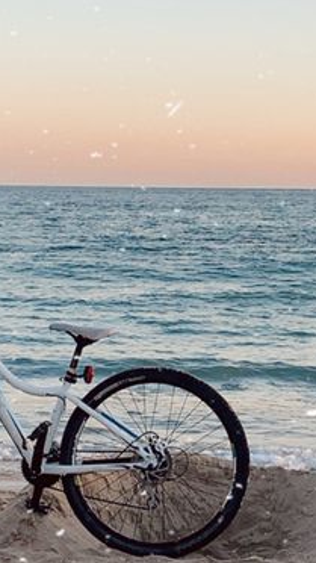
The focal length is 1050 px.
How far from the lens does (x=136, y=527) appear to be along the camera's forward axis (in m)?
5.36

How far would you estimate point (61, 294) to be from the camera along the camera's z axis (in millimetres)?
25563

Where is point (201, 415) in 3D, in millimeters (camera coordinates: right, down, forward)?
(226, 691, 5409)

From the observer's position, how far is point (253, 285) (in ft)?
88.3

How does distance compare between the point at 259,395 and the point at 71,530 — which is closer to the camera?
the point at 71,530

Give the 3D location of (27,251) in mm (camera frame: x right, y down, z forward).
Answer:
(-4647, -1041, 37832)

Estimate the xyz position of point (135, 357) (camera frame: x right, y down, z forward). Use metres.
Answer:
(-0.35, 1.19, 16.38)

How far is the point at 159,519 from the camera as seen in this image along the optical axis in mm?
5351

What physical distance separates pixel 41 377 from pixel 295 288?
13372mm

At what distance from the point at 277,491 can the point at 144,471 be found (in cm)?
102

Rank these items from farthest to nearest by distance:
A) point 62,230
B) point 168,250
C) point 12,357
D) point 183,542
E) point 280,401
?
point 62,230, point 168,250, point 12,357, point 280,401, point 183,542

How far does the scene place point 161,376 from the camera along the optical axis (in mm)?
5221

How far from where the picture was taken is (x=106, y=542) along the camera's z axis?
203 inches

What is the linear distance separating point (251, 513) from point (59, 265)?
88.6ft

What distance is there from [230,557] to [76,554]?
2.58ft

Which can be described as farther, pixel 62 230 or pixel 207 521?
pixel 62 230

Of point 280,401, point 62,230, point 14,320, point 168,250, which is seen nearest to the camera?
point 280,401

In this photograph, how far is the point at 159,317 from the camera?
70.9 feet

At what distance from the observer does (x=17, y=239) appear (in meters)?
43.9

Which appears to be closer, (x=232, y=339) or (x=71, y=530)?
(x=71, y=530)

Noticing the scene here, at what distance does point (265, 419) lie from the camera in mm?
11171

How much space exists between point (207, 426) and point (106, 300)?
18.9 meters

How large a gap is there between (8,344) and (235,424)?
12443 mm
